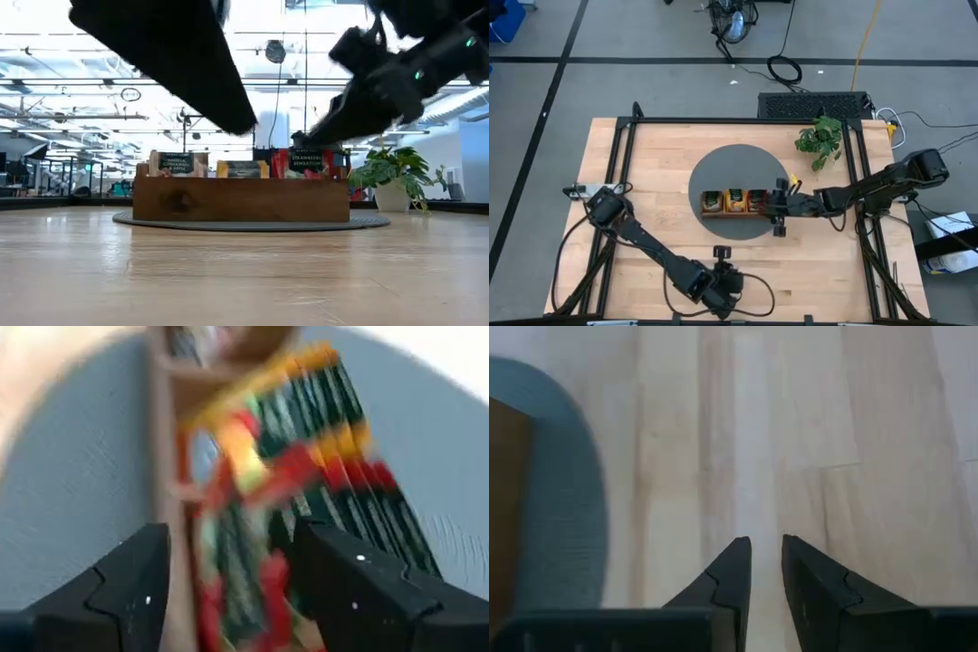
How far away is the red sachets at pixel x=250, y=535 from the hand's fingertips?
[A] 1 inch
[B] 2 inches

[A]

